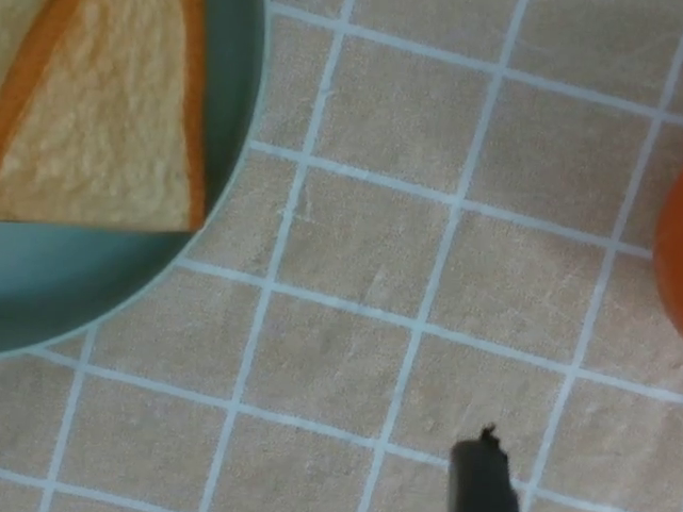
(1) Checking: how far is pixel [166, 130] from pixel [160, 493], in centimetres?
Solution: roughly 11.9 cm
(2) From where the camera is, is pixel [488, 378] the more distant one compared to pixel [166, 130]? True or false?
Solution: true
(3) depth from camera for pixel [259, 373]
I need it in centimetres.
Solution: roughly 30.1 cm
(4) how far away is pixel [633, 33] from the camera in this shot
I need it in centimetres.
Solution: roughly 28.8 cm
(5) How far off is pixel [484, 407] from whoever took this picture, in centimetres?
Solution: roughly 30.1 cm
